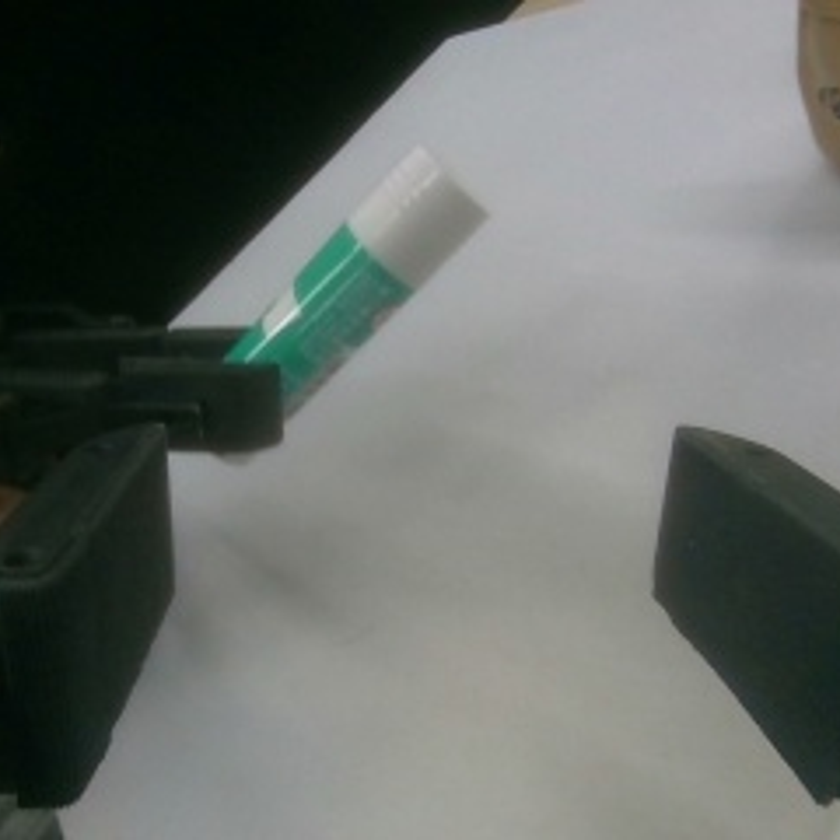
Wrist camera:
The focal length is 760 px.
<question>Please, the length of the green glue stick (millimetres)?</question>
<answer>65</answer>
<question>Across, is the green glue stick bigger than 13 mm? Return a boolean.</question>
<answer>True</answer>
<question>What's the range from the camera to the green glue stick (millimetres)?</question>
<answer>191</answer>
